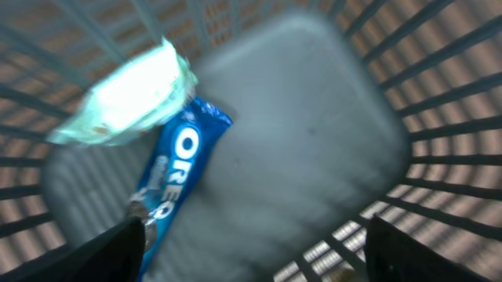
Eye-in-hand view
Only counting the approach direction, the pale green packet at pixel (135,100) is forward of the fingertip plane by 0.142 meters.
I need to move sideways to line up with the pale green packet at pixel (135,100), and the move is 0.101 meters left.
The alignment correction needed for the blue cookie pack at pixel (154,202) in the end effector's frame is 0.083 meters left and 0.070 meters down.
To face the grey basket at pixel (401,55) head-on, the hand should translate 0.142 meters right and 0.041 meters up.
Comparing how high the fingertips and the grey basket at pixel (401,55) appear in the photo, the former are lower.
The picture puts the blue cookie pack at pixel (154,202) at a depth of 0.217 meters.
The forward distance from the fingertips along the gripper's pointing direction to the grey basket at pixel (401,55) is 0.180 meters.
